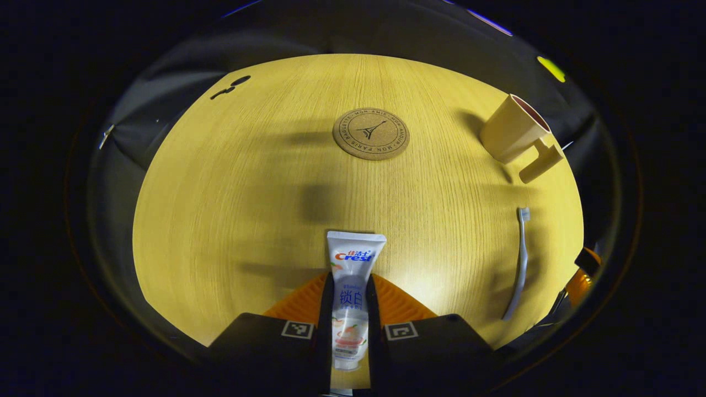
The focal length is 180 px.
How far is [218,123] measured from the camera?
0.671 ft

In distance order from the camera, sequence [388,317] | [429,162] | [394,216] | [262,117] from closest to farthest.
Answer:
[388,317], [394,216], [429,162], [262,117]

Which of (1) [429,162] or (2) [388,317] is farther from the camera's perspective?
(1) [429,162]

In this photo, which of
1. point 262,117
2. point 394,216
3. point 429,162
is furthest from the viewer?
point 262,117

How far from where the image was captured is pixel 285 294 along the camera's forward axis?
13.2cm

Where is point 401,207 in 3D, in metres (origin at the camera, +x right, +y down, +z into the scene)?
(0.046, 0.005, 0.161)

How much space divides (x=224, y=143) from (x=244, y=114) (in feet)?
0.227

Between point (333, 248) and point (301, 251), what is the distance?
0.038 m

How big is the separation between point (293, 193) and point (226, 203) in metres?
0.083

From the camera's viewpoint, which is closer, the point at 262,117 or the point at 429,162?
the point at 429,162

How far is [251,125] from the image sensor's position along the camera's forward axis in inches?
7.85

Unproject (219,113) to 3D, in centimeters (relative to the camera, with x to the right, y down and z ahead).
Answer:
(-24.5, -18.6, 21.3)

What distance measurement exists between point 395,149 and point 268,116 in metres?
0.186

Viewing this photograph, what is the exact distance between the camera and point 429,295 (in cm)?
13.2

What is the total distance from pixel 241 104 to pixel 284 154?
0.188 meters

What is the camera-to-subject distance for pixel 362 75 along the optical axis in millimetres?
249

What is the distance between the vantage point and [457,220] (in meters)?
0.156

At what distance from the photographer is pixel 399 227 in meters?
0.155

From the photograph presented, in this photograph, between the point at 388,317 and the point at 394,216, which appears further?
the point at 394,216

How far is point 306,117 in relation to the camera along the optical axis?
0.666ft

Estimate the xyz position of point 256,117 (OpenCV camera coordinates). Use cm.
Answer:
(-14.3, -14.4, 20.5)

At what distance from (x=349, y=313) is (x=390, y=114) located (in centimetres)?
24.9

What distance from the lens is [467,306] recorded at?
12.4cm
